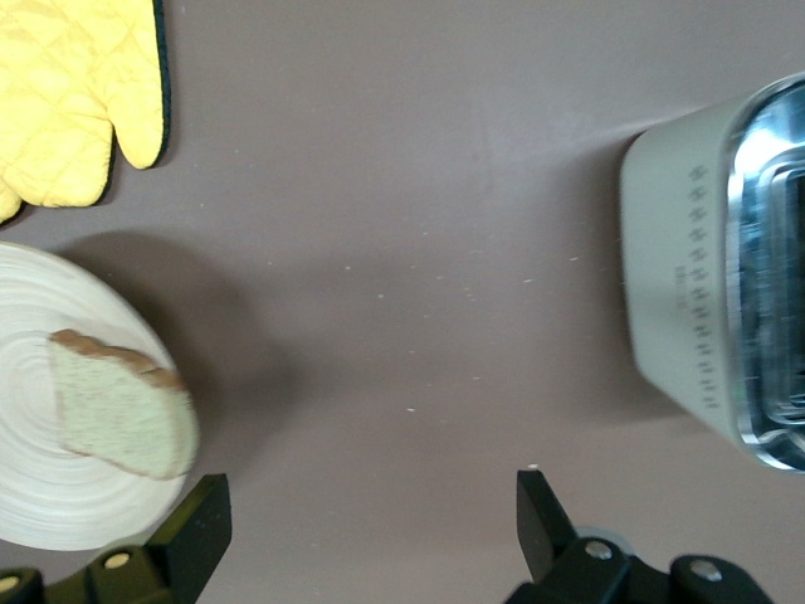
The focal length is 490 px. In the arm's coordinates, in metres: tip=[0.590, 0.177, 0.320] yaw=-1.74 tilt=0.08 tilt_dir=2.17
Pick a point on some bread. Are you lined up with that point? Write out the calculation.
Bread: pixel (127, 414)
Spot straight below the gripper: (409, 309)
Offset right in the image ≈ -0.233 m
Offset up in the image ≈ -0.071 m
Image right, in the arm's axes = (cos(yaw), sin(yaw)) = (cos(-1.74), sin(-1.74)) = (-0.168, -0.986)
Image up, in the arm's axes = (-sin(yaw), cos(yaw)) = (0.986, -0.168)
Move = offset right × image right + offset up × image up = -0.233 × (-0.168, -0.986) + (-0.071) × (0.986, -0.168) = (-0.031, 0.242) m
New position = tip + move = (0.590, 0.177) + (-0.031, 0.242) = (0.559, 0.419) m
Distance to move = √((-0.031)² + 0.242²) = 0.244 m
Lined up (within 0.02 m)? 0.244 ≥ 0.02, so no
